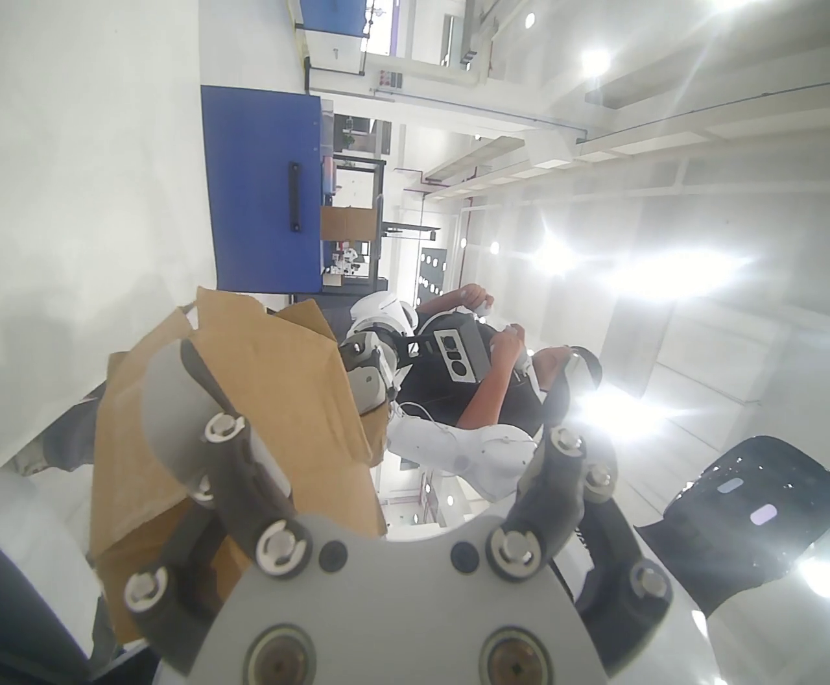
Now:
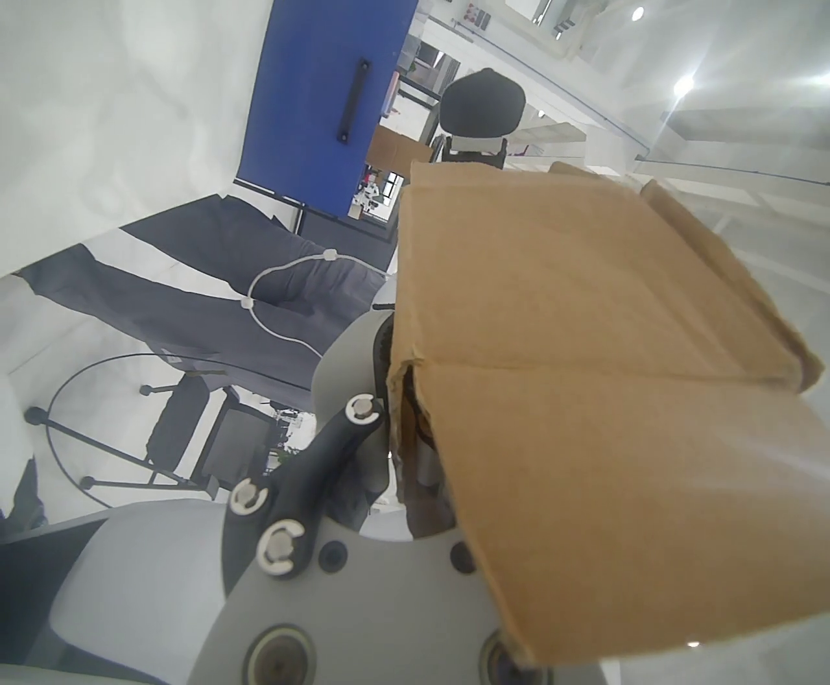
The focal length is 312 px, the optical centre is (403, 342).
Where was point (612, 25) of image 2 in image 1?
[510, 39]
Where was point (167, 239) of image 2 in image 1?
hidden
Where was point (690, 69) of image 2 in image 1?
[595, 47]
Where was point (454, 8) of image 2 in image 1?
[368, 79]
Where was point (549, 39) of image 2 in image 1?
[460, 73]
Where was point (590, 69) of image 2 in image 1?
[505, 83]
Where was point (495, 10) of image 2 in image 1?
[404, 67]
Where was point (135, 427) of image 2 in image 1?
hidden
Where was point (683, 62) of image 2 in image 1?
[586, 44]
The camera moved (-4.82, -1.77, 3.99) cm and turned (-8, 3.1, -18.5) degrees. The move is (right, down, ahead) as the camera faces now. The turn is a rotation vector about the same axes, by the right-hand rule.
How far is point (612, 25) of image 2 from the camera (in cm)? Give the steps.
In image 1: (510, 39)
Lens distortion: too large to triangulate
Estimated depth ~ 450.1 cm
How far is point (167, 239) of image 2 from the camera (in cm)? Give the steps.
In image 1: hidden, so can't triangulate
Estimated depth ~ 74.3 cm
